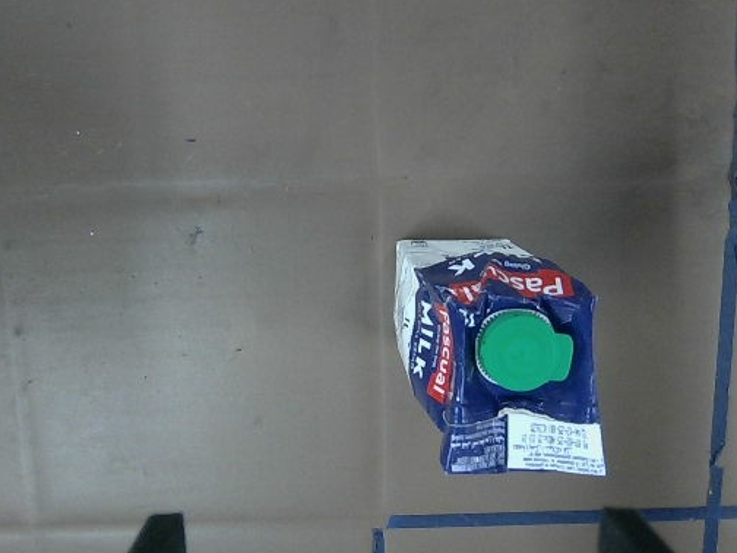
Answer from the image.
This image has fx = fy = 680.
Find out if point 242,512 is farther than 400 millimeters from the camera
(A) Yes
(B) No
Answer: (A) Yes
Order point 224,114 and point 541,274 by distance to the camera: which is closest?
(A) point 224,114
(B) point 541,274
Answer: (B) point 541,274
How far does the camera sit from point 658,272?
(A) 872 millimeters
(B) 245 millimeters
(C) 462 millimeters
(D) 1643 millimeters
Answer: (C) 462 millimeters
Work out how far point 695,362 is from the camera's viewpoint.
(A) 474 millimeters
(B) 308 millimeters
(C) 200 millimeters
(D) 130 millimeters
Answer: (A) 474 millimeters
